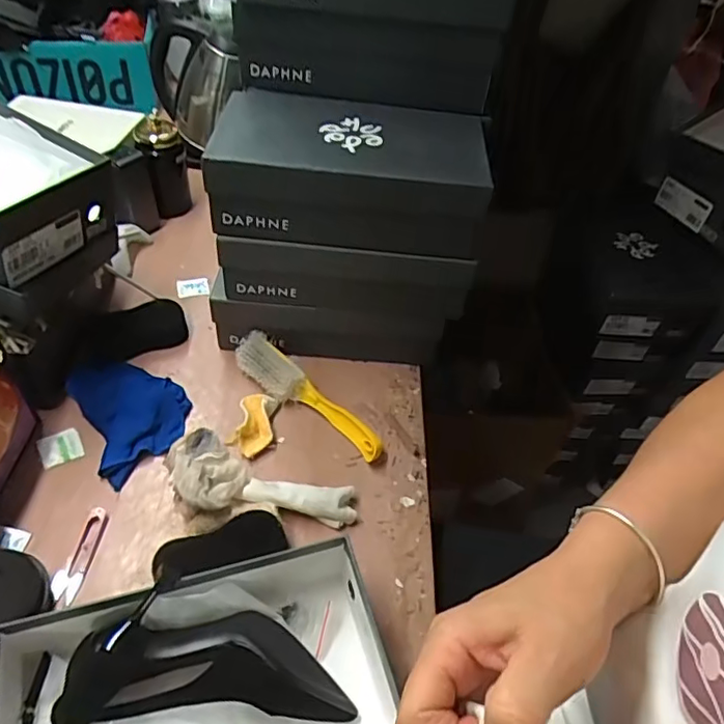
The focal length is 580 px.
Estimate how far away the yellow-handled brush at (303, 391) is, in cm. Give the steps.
Edges: (240, 340), (376, 462)
True span across the line of sight ≈ 22.6 cm
Span in pixels = √((376 − 240)² + (462 − 340)²) = 183 px
Distance from the camera = focal length × true span ÷ span in pixels = 580 × 22.6 ÷ 183 = 71.6 cm
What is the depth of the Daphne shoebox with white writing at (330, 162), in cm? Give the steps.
Edges: (202, 159), (492, 187)
True span across the line of sight ≈ 33.0 cm
Span in pixels = √((492 − 202)² + (187 − 159)²) = 291 px
Distance from the camera = focal length × true span ÷ span in pixels = 580 × 33.0 ÷ 291 = 65.8 cm
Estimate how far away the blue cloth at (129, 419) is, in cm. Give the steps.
Edges: (86, 364), (161, 455)
True span across the line of sight ≈ 14.1 cm
Span in pixels = √((161 − 86)² + (455 − 364)²) = 118 px
Distance from the camera = focal length × true span ÷ span in pixels = 580 × 14.1 ÷ 118 = 69.3 cm
